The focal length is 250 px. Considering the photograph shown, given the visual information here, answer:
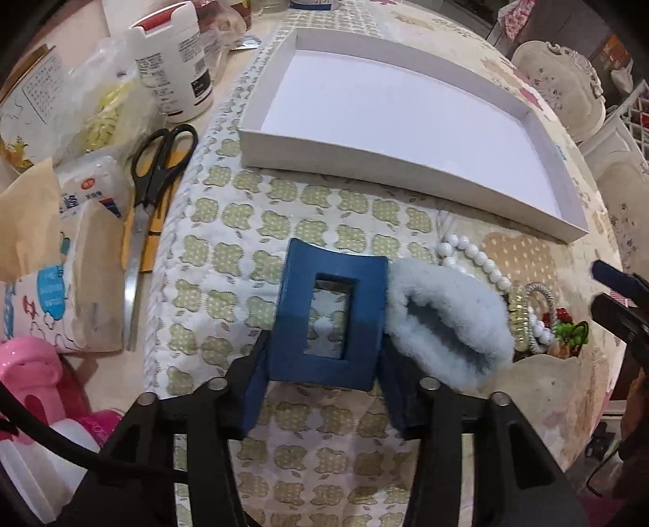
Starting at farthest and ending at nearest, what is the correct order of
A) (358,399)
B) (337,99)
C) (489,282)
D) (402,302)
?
(337,99)
(489,282)
(358,399)
(402,302)

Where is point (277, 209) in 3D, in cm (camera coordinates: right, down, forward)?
(-2.8, -3.8, 14.5)

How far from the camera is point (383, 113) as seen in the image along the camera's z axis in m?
0.180

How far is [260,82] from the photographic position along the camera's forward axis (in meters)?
0.135

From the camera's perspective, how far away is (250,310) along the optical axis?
129 millimetres

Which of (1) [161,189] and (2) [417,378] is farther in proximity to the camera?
(1) [161,189]

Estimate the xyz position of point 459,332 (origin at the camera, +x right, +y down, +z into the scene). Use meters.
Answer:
(0.060, 0.027, 0.098)

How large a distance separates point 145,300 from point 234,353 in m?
0.066

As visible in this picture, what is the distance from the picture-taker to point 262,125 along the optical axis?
0.160m

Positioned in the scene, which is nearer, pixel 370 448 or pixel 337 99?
pixel 370 448

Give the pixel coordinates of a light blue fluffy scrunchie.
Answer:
(446, 320)

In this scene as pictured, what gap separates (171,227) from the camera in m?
0.131

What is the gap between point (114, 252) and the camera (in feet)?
0.389

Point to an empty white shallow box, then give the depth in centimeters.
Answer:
[406, 162], 12.8 centimeters

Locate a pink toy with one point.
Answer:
[29, 385]

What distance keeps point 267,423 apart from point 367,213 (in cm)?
13.7

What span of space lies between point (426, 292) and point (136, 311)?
0.527ft

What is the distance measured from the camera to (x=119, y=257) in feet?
0.406

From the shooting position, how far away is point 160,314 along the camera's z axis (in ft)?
0.396

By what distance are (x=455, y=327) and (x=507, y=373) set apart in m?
0.039
